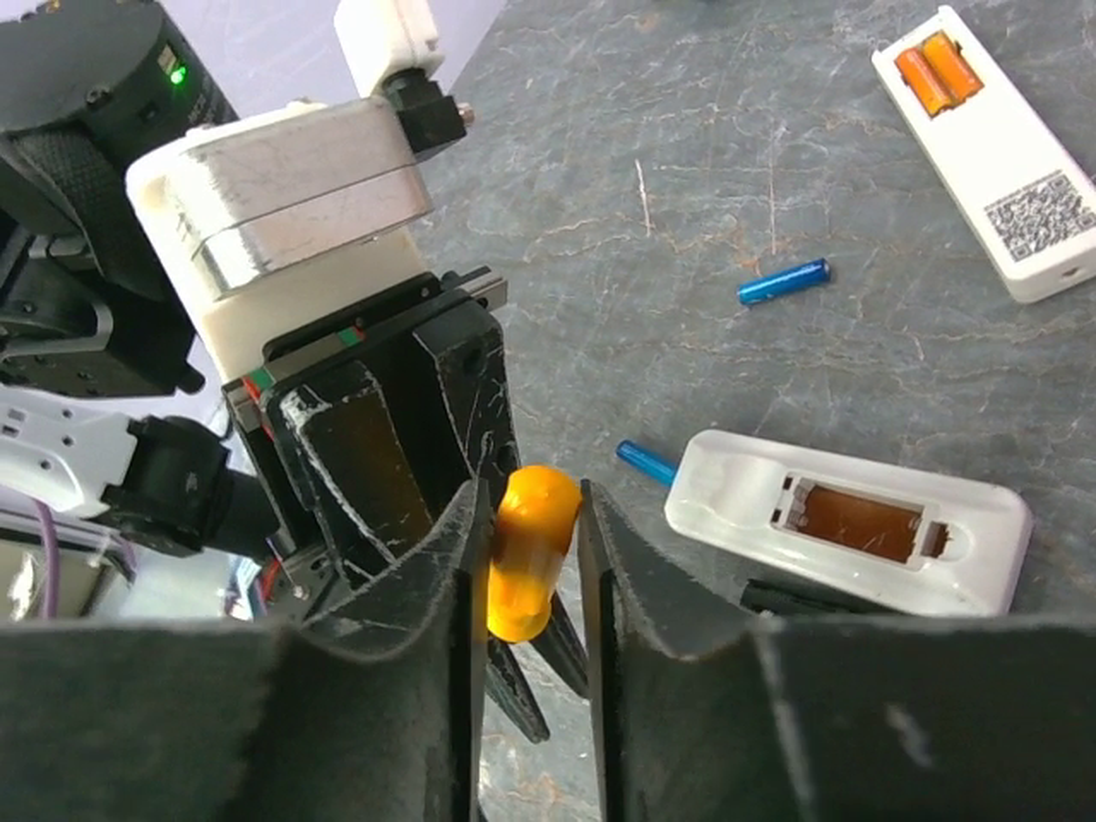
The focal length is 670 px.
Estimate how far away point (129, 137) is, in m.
0.165
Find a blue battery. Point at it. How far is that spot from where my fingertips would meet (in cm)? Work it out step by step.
Where the fingertips would meet: at (534, 494), depth ≈ 14.9 cm
Blue battery: at (809, 274), depth ≈ 30.4 cm
Ahead = object depth − fingertip depth = 30.4 − 14.9 = 15.5 cm
Right of the fingertips ≈ 12.3 cm
Down from the fingertips ≈ -8.1 cm
Distance = √(ahead² + right² + down²) = √(15.5² + 12.3² + (-8.1)²) = 21.4 cm
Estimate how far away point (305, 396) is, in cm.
15.2
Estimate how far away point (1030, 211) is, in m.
0.237
